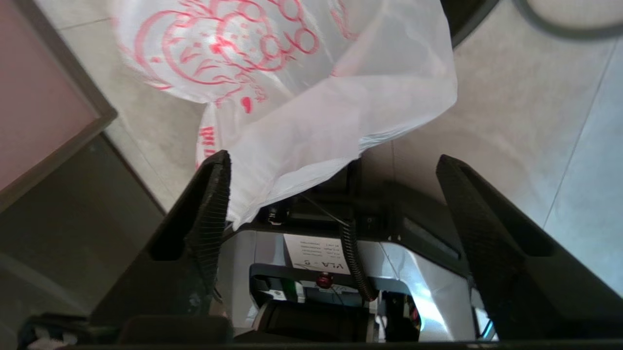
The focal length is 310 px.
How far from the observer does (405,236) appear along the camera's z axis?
0.45m

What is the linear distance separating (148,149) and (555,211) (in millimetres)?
923

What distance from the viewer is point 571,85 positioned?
1.484 ft

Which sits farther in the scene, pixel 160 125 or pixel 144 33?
pixel 160 125

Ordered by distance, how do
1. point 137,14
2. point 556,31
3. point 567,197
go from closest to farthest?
point 137,14
point 556,31
point 567,197

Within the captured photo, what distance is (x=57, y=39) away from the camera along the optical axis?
22.97 inches

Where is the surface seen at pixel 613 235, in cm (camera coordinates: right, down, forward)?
(61.9, 11.9, 62.8)

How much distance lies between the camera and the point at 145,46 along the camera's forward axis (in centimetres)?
25.8

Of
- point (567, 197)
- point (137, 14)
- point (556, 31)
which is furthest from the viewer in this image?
point (567, 197)

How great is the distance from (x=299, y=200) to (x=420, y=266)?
205 mm

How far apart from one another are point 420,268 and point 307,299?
187 millimetres

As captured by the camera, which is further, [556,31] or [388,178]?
[388,178]

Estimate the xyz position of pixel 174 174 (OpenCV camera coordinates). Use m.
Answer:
(-0.365, -0.007, 0.797)

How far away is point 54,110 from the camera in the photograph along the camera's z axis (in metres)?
0.58

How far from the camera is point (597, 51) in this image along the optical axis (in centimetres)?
41.6

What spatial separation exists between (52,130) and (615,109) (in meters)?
0.97

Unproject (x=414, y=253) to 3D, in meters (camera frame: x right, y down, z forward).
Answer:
(0.144, 0.109, 0.444)

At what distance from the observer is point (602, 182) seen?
1.817 feet

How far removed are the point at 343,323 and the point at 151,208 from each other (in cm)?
67.6

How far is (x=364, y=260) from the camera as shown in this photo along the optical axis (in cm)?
45.7

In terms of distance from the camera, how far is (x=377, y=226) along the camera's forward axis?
1.498ft

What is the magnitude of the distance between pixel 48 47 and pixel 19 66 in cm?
6.7

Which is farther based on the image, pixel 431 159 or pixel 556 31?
pixel 431 159
